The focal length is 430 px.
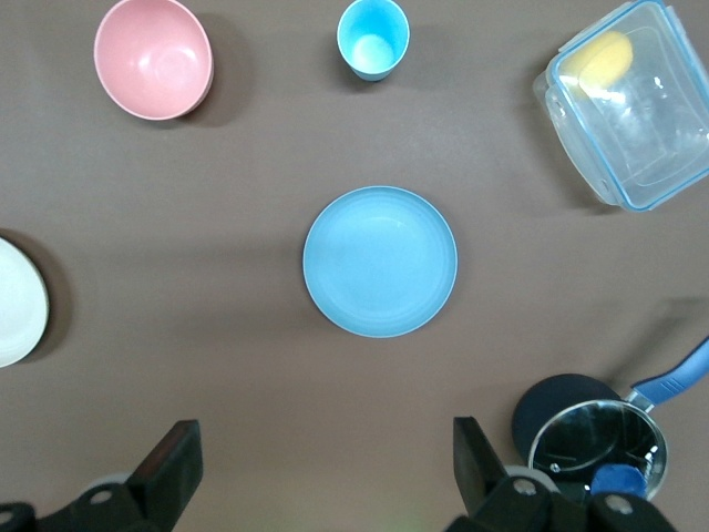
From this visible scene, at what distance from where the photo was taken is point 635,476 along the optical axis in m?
0.51

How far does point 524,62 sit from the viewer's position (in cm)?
52.2

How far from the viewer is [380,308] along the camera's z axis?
0.58 metres

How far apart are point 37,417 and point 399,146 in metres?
0.65

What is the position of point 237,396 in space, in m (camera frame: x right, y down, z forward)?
(-0.171, 0.184, 0.613)

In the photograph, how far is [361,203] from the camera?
555mm

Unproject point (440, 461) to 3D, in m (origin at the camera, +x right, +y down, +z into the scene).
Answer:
(0.122, 0.283, 0.624)

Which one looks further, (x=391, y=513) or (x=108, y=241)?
(x=391, y=513)

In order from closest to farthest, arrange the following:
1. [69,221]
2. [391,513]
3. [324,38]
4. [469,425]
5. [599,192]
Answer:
[469,425] < [599,192] < [324,38] < [69,221] < [391,513]

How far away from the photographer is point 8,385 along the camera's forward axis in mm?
618

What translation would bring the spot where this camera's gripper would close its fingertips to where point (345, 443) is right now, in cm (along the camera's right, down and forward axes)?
(-0.7, 19.7, 45.9)

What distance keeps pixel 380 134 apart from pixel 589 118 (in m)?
0.24

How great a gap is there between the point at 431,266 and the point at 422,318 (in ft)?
0.23

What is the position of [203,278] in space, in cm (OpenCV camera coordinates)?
(-21.0, 1.5, 58.3)

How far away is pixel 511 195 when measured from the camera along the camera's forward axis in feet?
1.81

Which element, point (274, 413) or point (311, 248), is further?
point (274, 413)

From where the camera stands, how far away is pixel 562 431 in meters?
0.53

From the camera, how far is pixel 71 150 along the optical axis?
558 millimetres

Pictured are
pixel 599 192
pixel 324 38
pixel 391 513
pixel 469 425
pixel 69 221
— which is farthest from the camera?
pixel 391 513

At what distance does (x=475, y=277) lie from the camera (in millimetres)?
573

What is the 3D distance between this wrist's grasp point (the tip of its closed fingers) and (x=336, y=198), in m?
0.42

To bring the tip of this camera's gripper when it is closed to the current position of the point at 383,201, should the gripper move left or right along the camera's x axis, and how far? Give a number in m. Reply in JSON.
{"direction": "right", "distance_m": 0.045}

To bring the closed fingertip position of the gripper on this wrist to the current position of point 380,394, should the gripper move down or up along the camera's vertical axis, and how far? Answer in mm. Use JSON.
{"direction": "down", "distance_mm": 119}

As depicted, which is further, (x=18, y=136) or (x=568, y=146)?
(x=18, y=136)

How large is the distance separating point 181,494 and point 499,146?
20.59 inches

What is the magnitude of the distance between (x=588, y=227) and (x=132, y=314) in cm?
62.9

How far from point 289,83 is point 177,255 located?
0.27m
